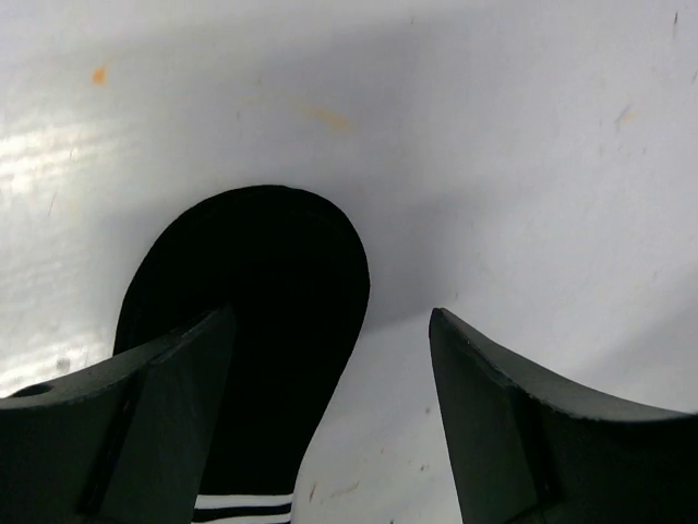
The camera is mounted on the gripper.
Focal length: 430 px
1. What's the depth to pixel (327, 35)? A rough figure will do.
0.14m
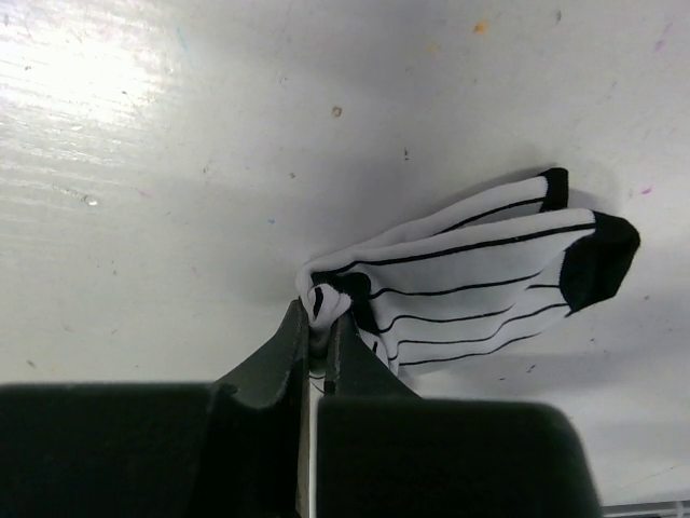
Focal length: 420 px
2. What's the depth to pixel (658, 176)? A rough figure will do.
0.15m
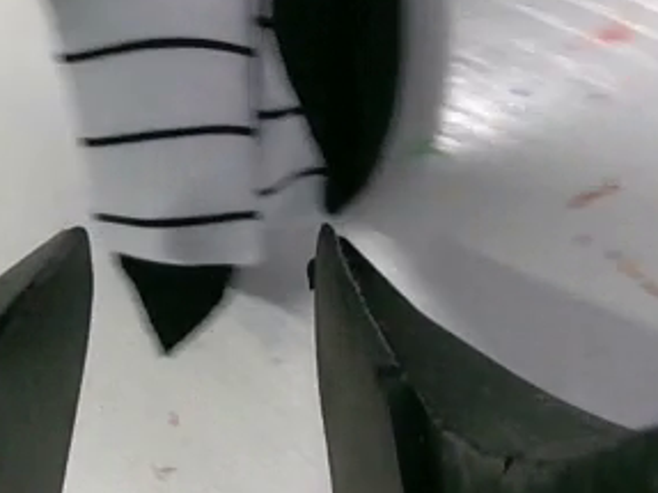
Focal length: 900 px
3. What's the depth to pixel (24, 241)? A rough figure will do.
0.24m
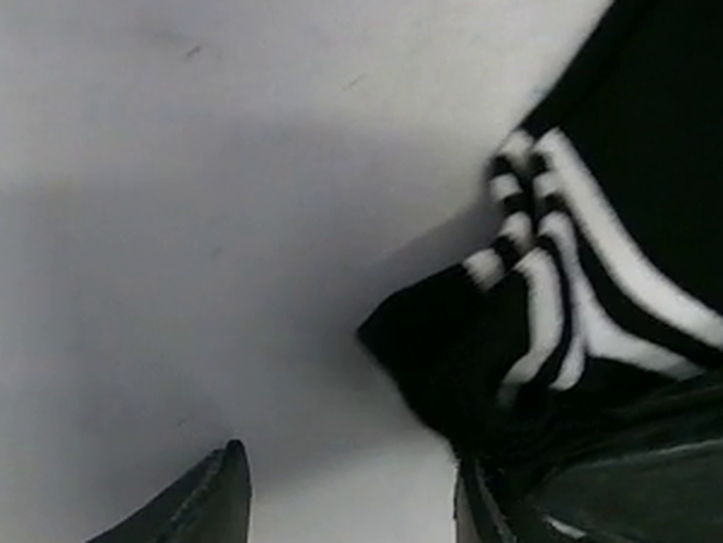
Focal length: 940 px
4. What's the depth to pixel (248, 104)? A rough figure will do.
0.12m
